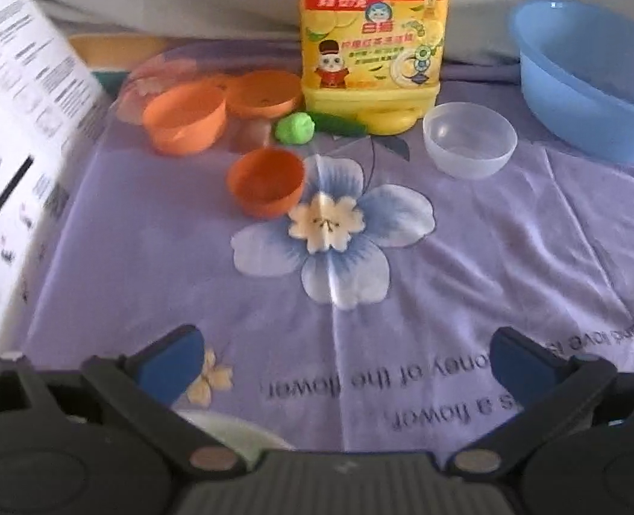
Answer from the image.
* **the spot at pixel <232, 332> vs the spot at pixel <467, 396> depth delta (millimeters):** 44
* **depth at the spot at pixel <591, 44> (millimeters):** 488
* **distance camera to the spot at pixel <540, 337> (millimeters):** 293
* **greater camera distance (the spot at pixel <337, 15>, the spot at pixel <554, 420>):** spot at pixel <337, 15>
* **3D distance between the spot at pixel <232, 332> and the spot at pixel <337, 15> (millimeters):** 299
* **camera-to-spot at pixel <336, 131> distance (millimeters):** 459
* **3D dist the spot at pixel <591, 44> to the spot at pixel <554, 420> (millimeters):** 628
* **spatial distance the spot at pixel <336, 131> to the spot at pixel <467, 396> (millimeters):** 302
